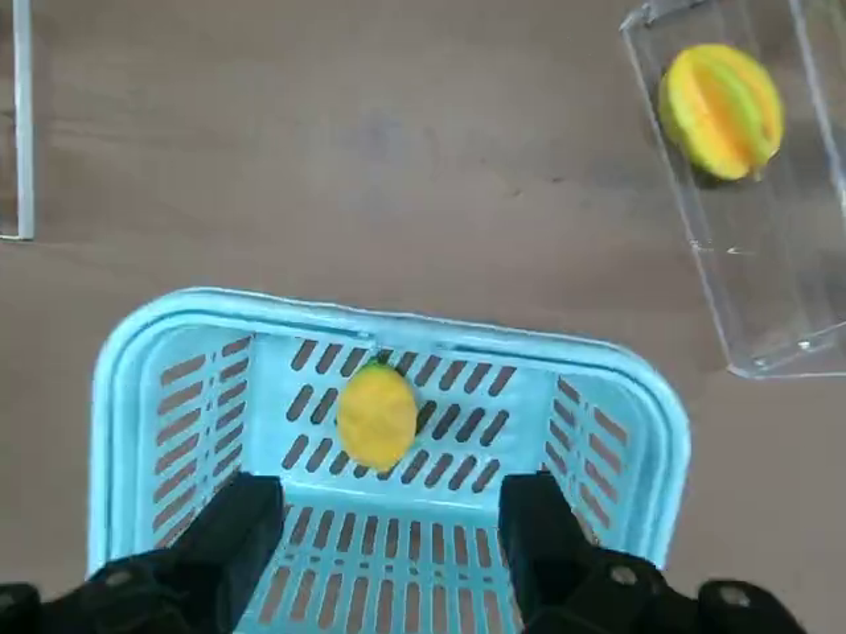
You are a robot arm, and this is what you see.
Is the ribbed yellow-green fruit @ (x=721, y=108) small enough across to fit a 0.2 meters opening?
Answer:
yes
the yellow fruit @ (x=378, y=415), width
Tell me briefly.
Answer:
0.062 meters wide.
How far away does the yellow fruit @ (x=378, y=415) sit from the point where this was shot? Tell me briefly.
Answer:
Estimated at 0.399 meters.
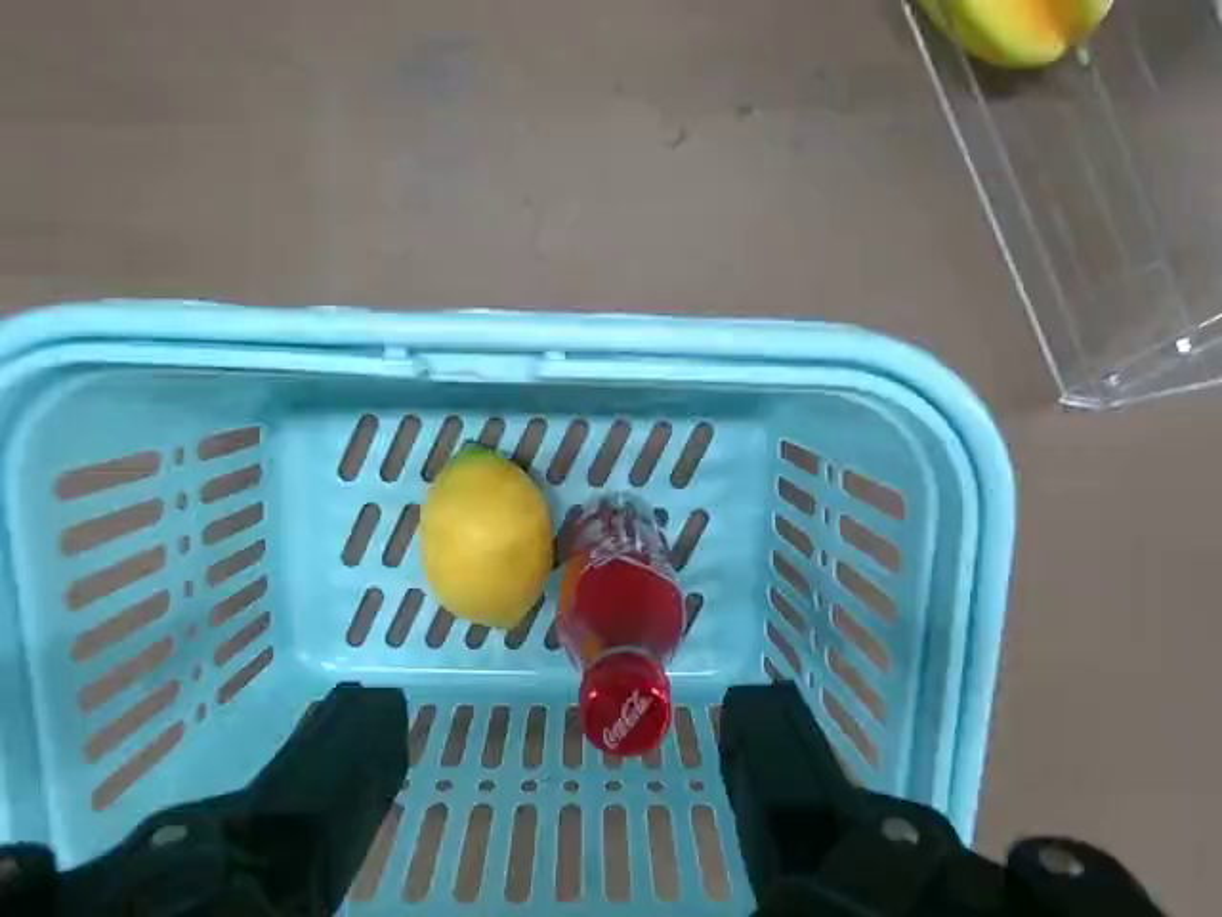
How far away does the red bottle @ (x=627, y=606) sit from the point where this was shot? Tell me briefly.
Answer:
Estimated at 0.265 meters.
